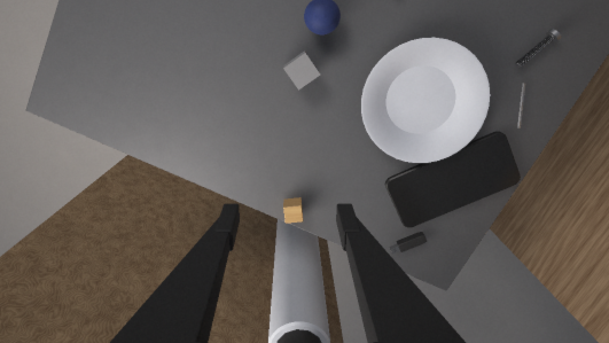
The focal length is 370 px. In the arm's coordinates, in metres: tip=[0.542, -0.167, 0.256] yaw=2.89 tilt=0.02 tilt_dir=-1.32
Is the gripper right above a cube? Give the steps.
Cube: pixel (301, 70)
Spot straight below the gripper: (290, 84)
Gap right in the picture ≈ 0.012 m
Gap up in the picture ≈ 0.021 m
Picture right, in the arm's axes = (cos(yaw), sin(yaw)) = (cos(2.89), sin(2.89)) = (-0.969, 0.249)
Picture up, in the arm's axes = (-sin(yaw), cos(yaw)) = (-0.249, -0.969)
Move = gap right × picture right + gap up × picture up = 0.012 × (-0.969, 0.249) + 0.021 × (-0.249, -0.969) = (-0.017, -0.017) m
Goal = tip + move = (0.542, -0.167) + (-0.017, -0.017) = (0.525, -0.184) m
Distance to move = √((-0.017)² + (-0.017)²) = 0.024 m
Lined up (within 0.02 m)? 0.024 ≥ 0.02, so no
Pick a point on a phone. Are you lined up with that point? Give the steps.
Phone: pixel (453, 180)
Spot straight below the gripper: (290, 84)
Gap right in the picture ≈ 0.208 m
Gap up in the picture ≈ -0.122 m
Picture right, in the arm's axes = (cos(yaw), sin(yaw)) = (cos(2.89), sin(2.89)) = (-0.969, 0.249)
Picture up, in the arm's axes = (-sin(yaw), cos(yaw)) = (-0.249, -0.969)
Move = gap right × picture right + gap up × picture up = 0.208 × (-0.969, 0.249) + (-0.122) × (-0.249, -0.969) = (-0.171, 0.170) m
Goal = tip + move = (0.542, -0.167) + (-0.171, 0.170) = (0.371, 0.003) m
Distance to move = √((-0.171)² + 0.170²) = 0.241 m
Lined up (within 0.02 m)? 0.241 ≥ 0.02, so no
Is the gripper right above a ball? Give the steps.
Ball: pixel (322, 15)
Spot straight below the gripper: (290, 84)
Gap right in the picture ≈ 0.034 m
Gap up in the picture ≈ 0.080 m
Picture right, in the arm's axes = (cos(yaw), sin(yaw)) = (cos(2.89), sin(2.89)) = (-0.969, 0.249)
Picture up, in the arm's axes = (-sin(yaw), cos(yaw)) = (-0.249, -0.969)
Move = gap right × picture right + gap up × picture up = 0.034 × (-0.969, 0.249) + 0.080 × (-0.249, -0.969) = (-0.053, -0.069) m
Goal = tip + move = (0.542, -0.167) + (-0.053, -0.069) = (0.489, -0.236) m
Distance to move = √((-0.053)² + (-0.069)²) = 0.087 m
Lined up (within 0.02 m)? 0.087 ≥ 0.02, so no
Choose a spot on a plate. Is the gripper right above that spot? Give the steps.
Plate: pixel (426, 100)
Spot straight below the gripper: (290, 84)
Gap right in the picture ≈ 0.165 m
Gap up in the picture ≈ -0.019 m
Picture right, in the arm's axes = (cos(yaw), sin(yaw)) = (cos(2.89), sin(2.89)) = (-0.969, 0.249)
Picture up, in the arm's axes = (-sin(yaw), cos(yaw)) = (-0.249, -0.969)
Move = gap right × picture right + gap up × picture up = 0.165 × (-0.969, 0.249) + (-0.019) × (-0.249, -0.969) = (-0.155, 0.059) m
Goal = tip + move = (0.542, -0.167) + (-0.155, 0.059) = (0.387, -0.108) m
Distance to move = √((-0.155)² + 0.059²) = 0.166 m
Lined up (within 0.02 m)? 0.166 ≥ 0.02, so no
